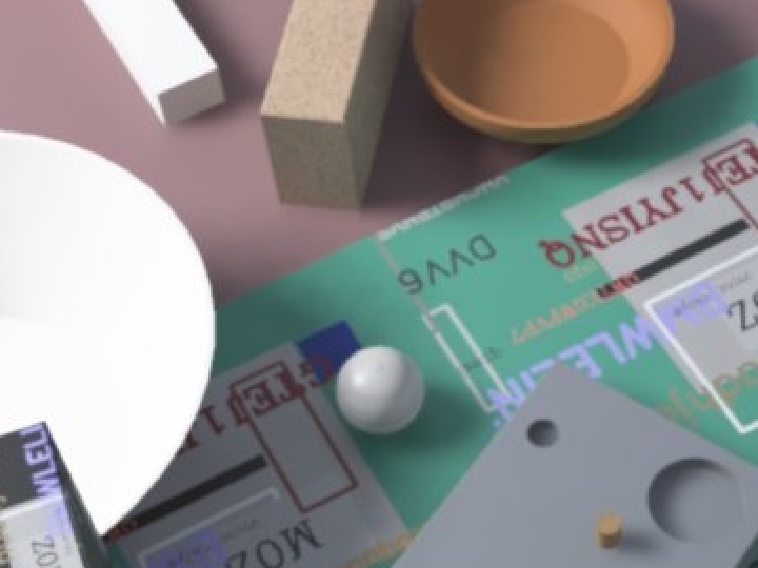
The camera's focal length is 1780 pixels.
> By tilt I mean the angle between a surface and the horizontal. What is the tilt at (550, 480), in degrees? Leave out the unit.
0
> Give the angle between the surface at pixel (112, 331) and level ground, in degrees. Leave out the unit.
56
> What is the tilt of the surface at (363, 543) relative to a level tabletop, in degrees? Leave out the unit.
0
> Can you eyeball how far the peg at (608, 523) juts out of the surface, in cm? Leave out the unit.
0.9
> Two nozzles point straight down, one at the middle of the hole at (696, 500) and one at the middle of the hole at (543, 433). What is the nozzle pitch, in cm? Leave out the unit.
4.7
